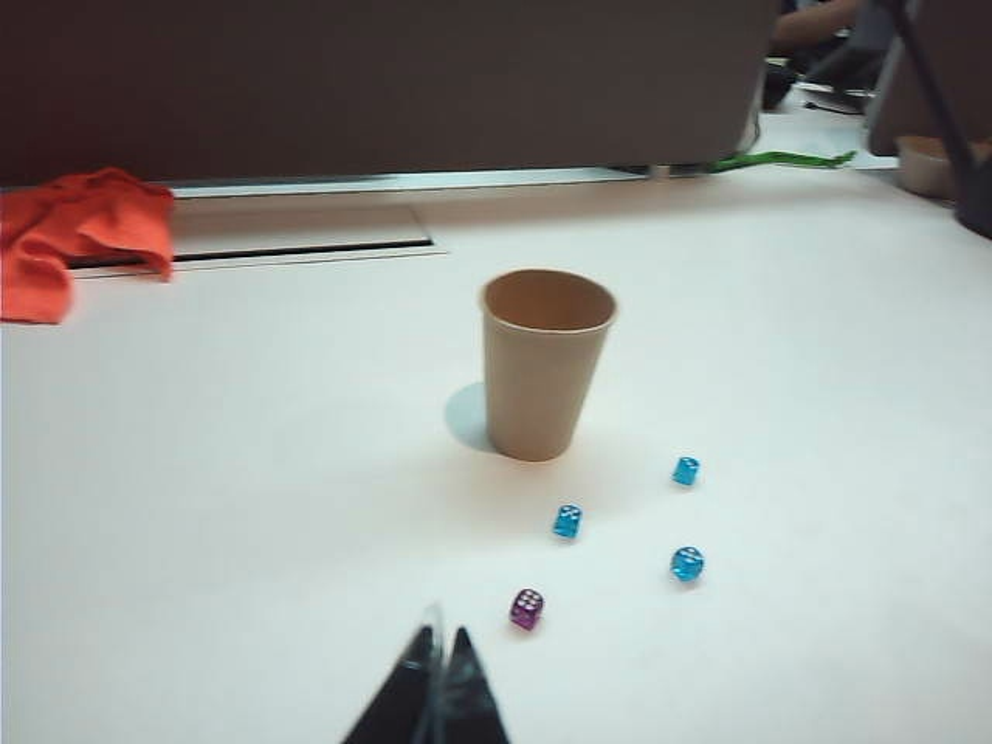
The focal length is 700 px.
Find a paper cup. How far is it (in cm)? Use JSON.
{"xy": [543, 365], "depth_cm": 36.2}
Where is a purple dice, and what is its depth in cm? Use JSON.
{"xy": [527, 609], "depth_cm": 30.9}
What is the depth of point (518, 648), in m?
0.307
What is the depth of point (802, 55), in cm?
128.8
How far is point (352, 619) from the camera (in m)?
0.311
